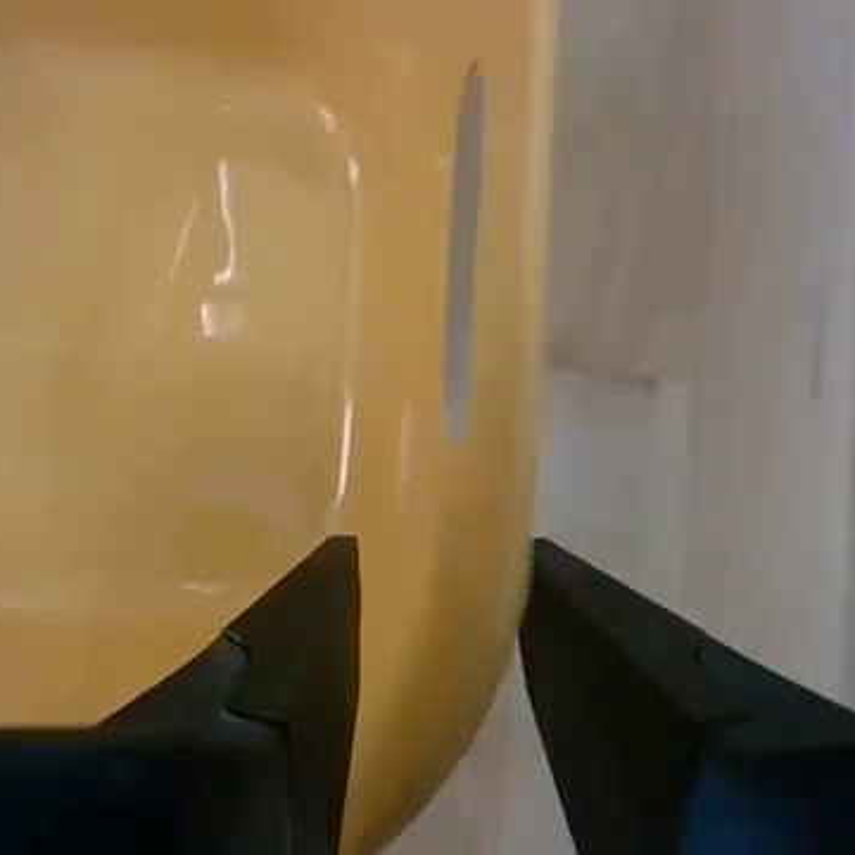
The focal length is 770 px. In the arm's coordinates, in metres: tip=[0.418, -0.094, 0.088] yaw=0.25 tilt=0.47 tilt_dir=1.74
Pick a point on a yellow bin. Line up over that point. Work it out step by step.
Yellow bin: pixel (34, 312)
Going straight down, the gripper lands at: (398, 550)
Gap right in the picture ≈ -0.093 m
Gap up in the picture ≈ 0.061 m
Picture right, in the arm's axes = (cos(yaw), sin(yaw)) = (cos(0.25), sin(0.25)) = (0.969, 0.247)
Picture up, in the arm's axes = (-sin(yaw), cos(yaw)) = (-0.247, 0.969)
Move = gap right × picture right + gap up × picture up = -0.093 × (0.969, 0.247) + 0.061 × (-0.247, 0.969) = (-0.105, 0.036) m
New position = tip + move = (0.418, -0.094) + (-0.105, 0.036) = (0.313, -0.058) m
Distance to move = √((-0.105)² + 0.036²) = 0.111 m
Already lined up (within 0.02 m)? 0.111 ≥ 0.02, so no
